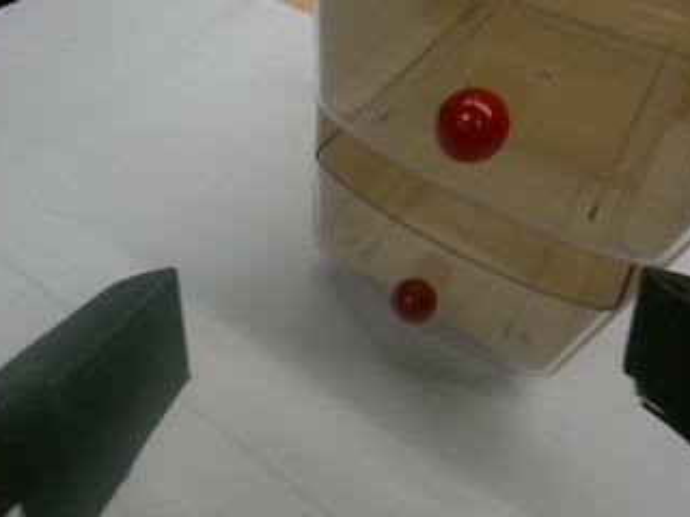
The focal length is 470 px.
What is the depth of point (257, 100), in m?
0.328
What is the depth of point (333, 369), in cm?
21.7
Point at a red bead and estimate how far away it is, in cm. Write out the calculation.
Position in the image: (415, 300)
Edges: (415, 278), (415, 322)
Apparent size = 322 - 278 = 44 px
Real size ≈ 1.6 cm
Distance = focal length · real size / apparent size = 470 · 1.6 / 44 = 17.1 cm
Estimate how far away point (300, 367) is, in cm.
21.7
